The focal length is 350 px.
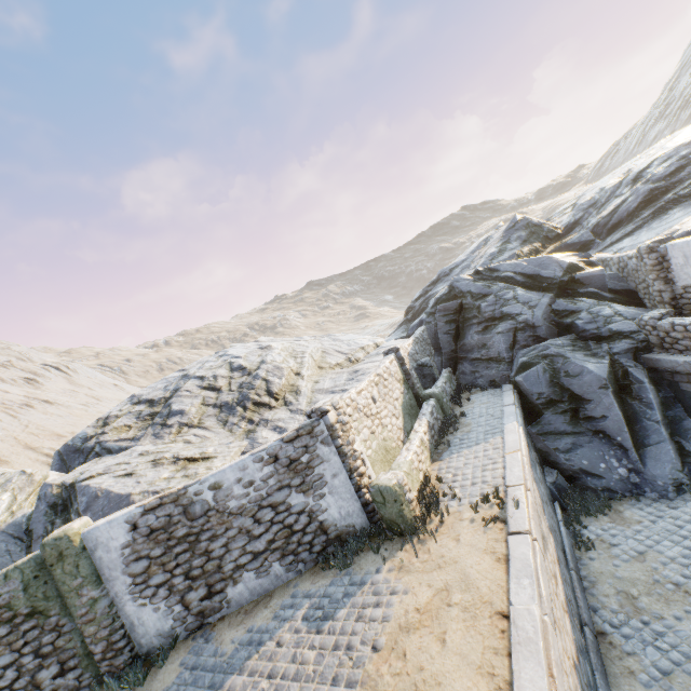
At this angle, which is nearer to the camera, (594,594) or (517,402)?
(594,594)

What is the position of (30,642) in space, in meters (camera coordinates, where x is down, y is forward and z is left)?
(6.02, 6.99, 6.37)

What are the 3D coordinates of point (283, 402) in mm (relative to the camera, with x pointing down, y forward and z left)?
(2440, 14875, 2673)

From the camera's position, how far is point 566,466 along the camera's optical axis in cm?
1123

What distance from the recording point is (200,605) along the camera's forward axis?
24.5 ft

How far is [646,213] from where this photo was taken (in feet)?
55.6

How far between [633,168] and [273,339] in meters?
25.4

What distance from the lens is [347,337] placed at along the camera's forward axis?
24.5 metres

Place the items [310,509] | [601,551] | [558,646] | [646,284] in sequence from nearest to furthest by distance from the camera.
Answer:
[558,646], [310,509], [601,551], [646,284]

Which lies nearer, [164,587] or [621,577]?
[164,587]

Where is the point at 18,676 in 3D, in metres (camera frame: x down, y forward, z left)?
(6.66, 6.96, 6.58)

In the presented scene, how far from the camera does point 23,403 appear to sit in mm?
40375

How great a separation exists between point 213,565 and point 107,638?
2.37 meters

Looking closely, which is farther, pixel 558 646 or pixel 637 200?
pixel 637 200

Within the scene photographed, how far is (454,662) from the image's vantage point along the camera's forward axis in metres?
4.60

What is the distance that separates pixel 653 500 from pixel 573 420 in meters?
2.76

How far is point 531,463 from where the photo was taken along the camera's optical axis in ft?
31.3

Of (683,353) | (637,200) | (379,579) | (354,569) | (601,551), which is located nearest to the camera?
(379,579)

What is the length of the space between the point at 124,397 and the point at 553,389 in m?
69.6

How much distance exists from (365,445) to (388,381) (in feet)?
10.7

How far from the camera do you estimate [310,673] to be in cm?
535

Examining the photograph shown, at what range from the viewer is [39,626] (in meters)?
7.02

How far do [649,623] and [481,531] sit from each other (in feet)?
13.4
